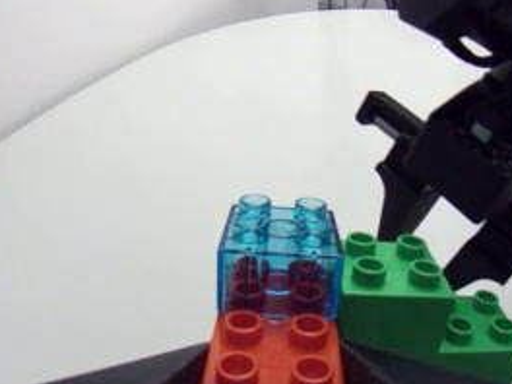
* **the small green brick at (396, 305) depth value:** 4.4 in
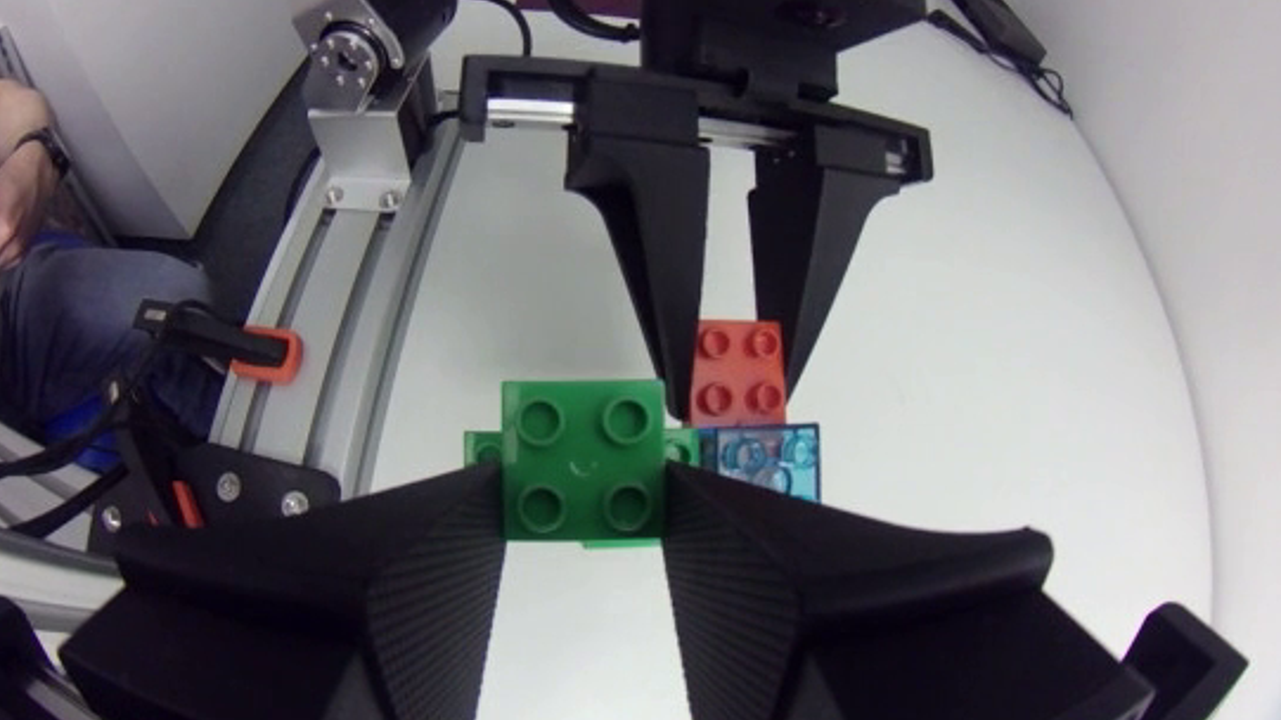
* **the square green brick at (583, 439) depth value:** 4.0 in
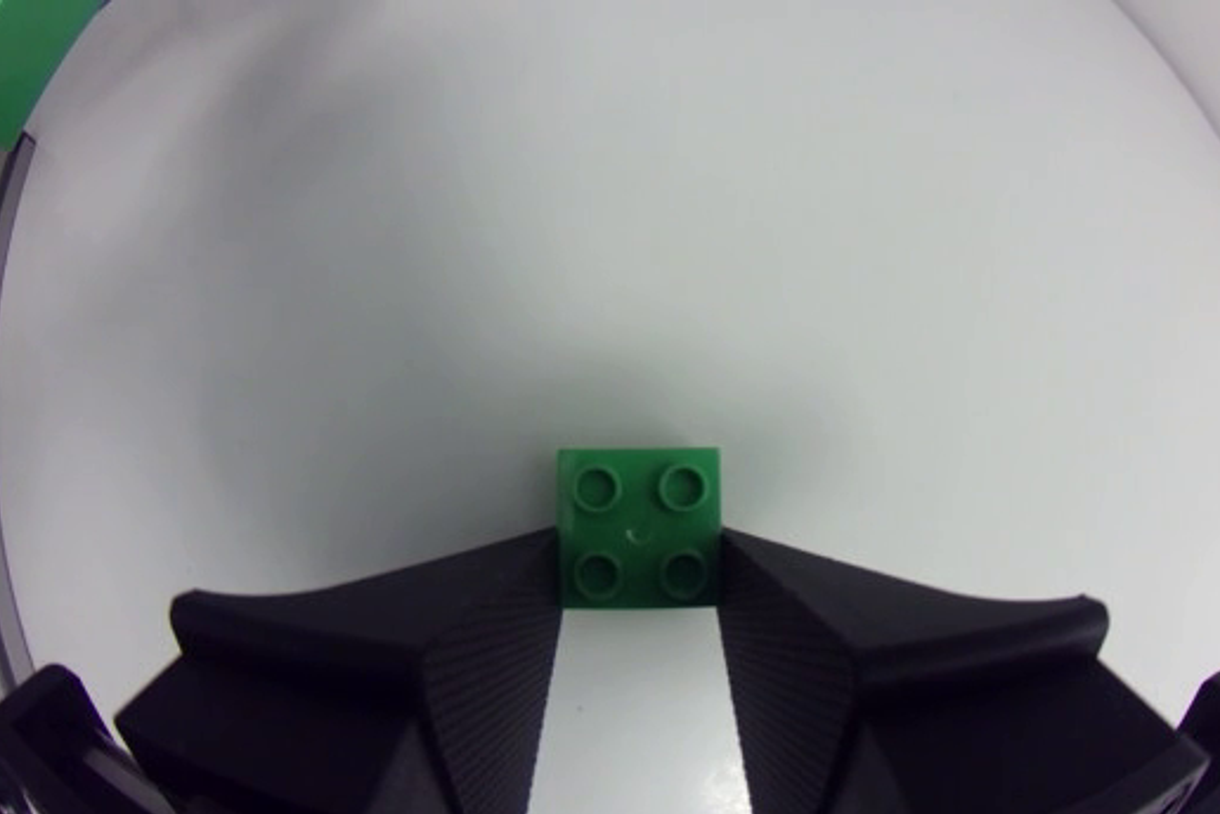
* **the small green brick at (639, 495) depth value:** 4.2 in
